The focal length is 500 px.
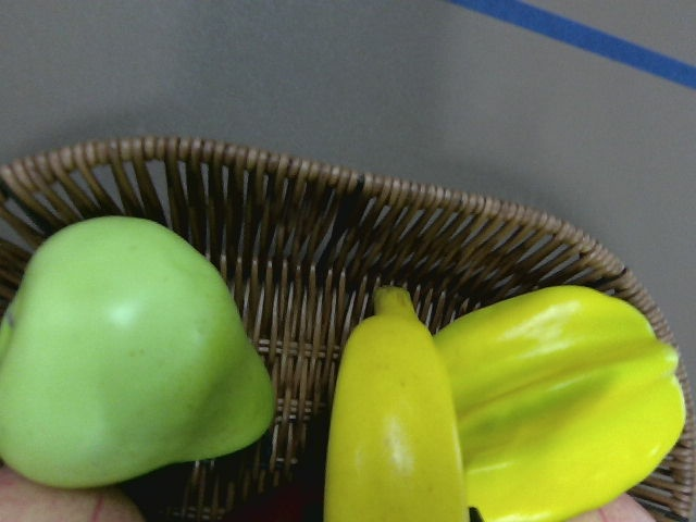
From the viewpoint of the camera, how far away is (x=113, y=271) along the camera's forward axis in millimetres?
132

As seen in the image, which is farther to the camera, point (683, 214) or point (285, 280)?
point (683, 214)

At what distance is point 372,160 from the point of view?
207 mm

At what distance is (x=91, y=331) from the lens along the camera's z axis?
0.416ft

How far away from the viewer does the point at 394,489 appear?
0.379ft

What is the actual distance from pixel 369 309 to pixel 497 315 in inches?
2.31

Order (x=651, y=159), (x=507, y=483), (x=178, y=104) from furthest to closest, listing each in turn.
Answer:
(x=651, y=159) → (x=178, y=104) → (x=507, y=483)

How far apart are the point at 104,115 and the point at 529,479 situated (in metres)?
0.188

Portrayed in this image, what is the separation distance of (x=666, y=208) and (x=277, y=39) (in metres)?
0.197

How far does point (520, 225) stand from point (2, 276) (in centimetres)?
18.7

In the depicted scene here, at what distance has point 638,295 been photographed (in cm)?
19.5

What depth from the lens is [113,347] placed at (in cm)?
12.7

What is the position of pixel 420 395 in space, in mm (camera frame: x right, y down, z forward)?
(19, 36, 132)

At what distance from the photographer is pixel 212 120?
0.624ft

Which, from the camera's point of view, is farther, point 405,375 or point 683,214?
point 683,214

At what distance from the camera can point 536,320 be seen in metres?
0.168

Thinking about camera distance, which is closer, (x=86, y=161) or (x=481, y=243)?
(x=86, y=161)

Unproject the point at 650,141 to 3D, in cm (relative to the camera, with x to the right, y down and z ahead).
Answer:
(14.3, -5.6, 23.7)

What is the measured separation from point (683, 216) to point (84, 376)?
10.44 inches

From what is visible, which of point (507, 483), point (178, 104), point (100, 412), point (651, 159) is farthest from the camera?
point (651, 159)

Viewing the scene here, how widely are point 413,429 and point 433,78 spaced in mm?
146

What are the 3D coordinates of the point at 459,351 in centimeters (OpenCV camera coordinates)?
(3.6, 3.0, 16.5)

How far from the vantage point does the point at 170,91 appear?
0.609ft
